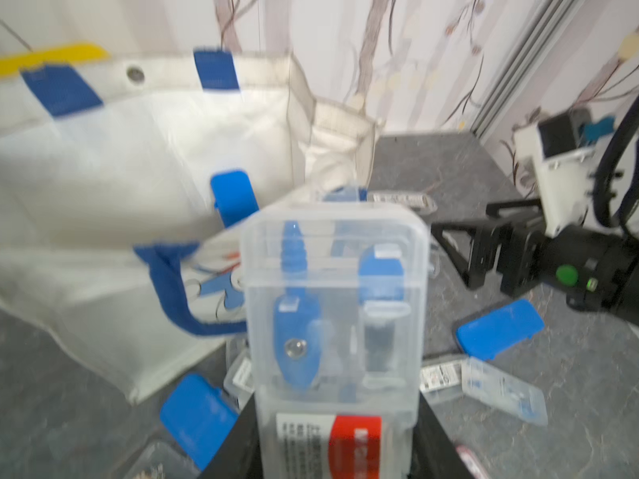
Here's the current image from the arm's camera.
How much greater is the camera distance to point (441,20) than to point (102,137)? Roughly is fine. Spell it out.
Two hundred forty-three millimetres
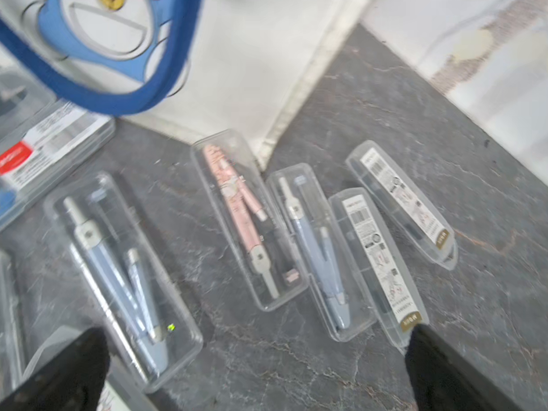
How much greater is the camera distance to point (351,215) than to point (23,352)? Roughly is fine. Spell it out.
Ninety-nine millimetres
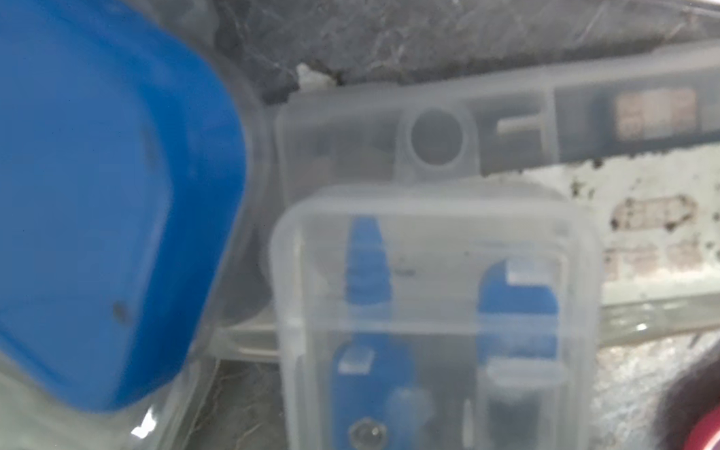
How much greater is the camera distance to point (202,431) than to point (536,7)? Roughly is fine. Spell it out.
Twenty-three millimetres
